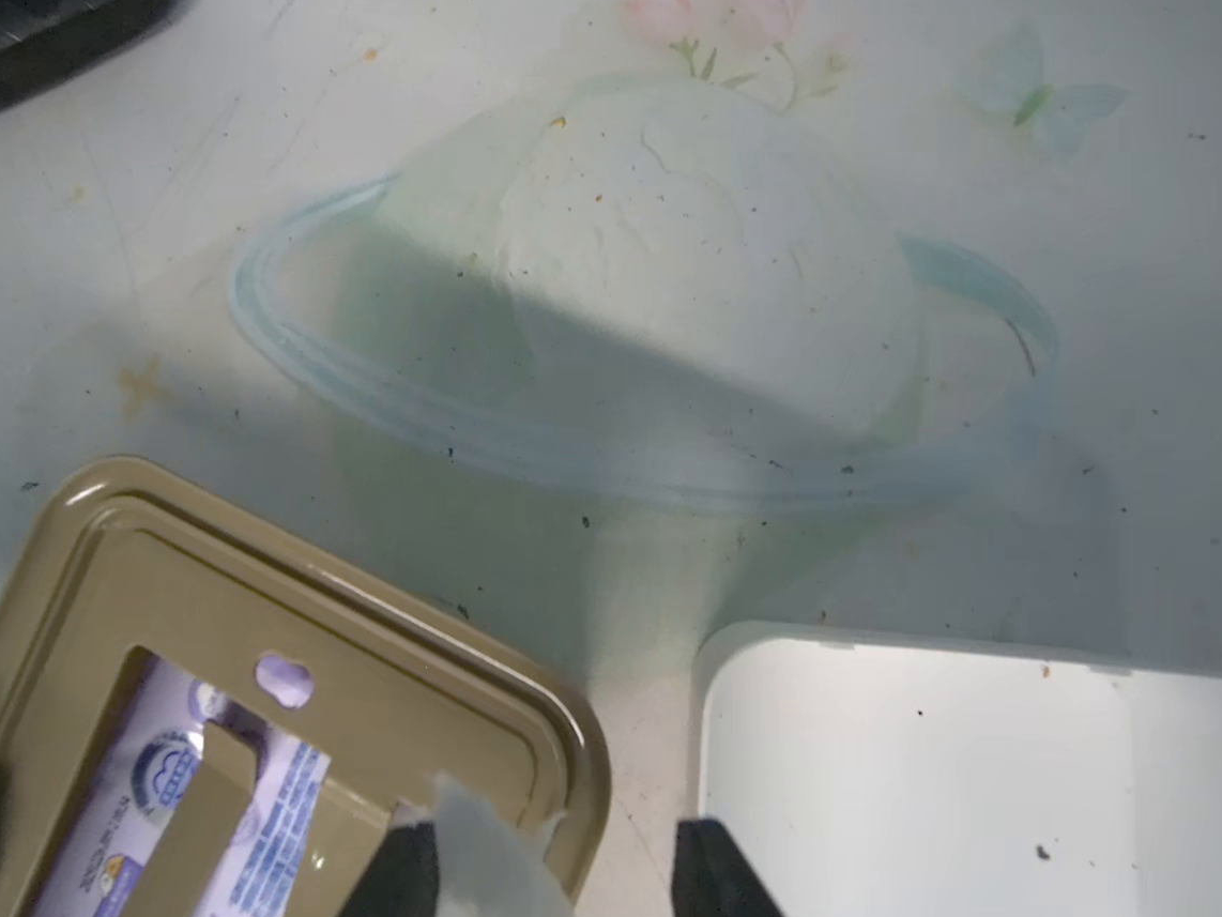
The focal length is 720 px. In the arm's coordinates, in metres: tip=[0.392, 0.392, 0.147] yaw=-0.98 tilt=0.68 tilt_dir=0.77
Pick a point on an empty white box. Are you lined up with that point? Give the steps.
Empty white box: pixel (998, 833)
Spot straight below the gripper: (600, 703)
Gap right in the picture: about 0.113 m
Gap up in the picture: about -0.030 m
Picture right, in the arm's axes = (cos(yaw), sin(yaw)) = (cos(-0.98), sin(-0.98)) = (0.557, -0.830)
Picture up, in the arm's axes = (-sin(yaw), cos(yaw)) = (0.830, 0.557)
Move = gap right * picture right + gap up * picture up = 0.113 * (0.557, -0.830) + (-0.030) * (0.830, 0.557) = (0.038, -0.111) m
Goal = tip + move = (0.392, 0.392) + (0.038, -0.111) = (0.430, 0.281) m
Distance to move = sqrt(0.038^2 + (-0.111)^2) = 0.117 m
Lined up (within 0.02 m)? 0.117 >= 0.02, so no
